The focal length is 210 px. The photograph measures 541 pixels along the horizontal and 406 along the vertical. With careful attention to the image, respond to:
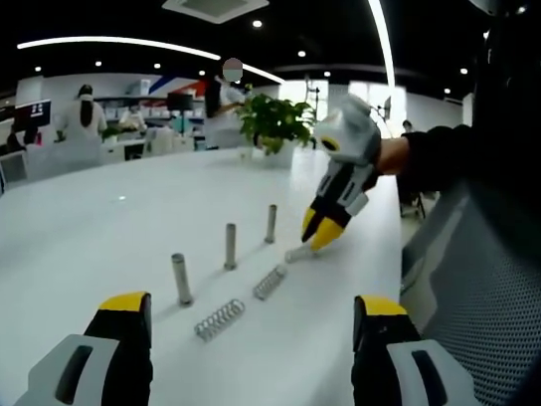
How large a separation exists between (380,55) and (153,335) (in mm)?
4644

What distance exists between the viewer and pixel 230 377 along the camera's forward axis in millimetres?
115

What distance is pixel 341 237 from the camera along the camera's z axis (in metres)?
0.353

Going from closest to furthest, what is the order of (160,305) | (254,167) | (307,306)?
1. (160,305)
2. (307,306)
3. (254,167)

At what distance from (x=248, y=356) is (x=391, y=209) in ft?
1.728

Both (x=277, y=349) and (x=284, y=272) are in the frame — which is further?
(x=284, y=272)

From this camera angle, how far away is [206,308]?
0.182 m

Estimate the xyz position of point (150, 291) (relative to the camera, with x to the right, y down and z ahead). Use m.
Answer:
(-0.129, 0.098, 0.188)

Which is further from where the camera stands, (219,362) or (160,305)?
(160,305)

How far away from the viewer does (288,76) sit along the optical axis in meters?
4.721

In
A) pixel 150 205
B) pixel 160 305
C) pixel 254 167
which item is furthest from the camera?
pixel 254 167

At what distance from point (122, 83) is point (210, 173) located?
4.441m

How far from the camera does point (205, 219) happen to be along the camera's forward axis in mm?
377

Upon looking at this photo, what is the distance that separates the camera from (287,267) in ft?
0.867

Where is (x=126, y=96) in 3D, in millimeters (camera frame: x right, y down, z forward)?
(-2969, -2232, 3206)

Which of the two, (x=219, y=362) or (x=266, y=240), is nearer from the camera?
(x=219, y=362)

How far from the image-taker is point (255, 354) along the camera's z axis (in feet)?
0.459

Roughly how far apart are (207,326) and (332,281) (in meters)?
0.156

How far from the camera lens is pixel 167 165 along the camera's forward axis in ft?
2.816

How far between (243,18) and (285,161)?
10.506 ft

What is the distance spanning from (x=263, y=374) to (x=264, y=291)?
10.1 centimetres

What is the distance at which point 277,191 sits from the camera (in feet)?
1.925

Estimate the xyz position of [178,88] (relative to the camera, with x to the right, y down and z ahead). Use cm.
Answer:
(-216.6, -274.7, 413.0)
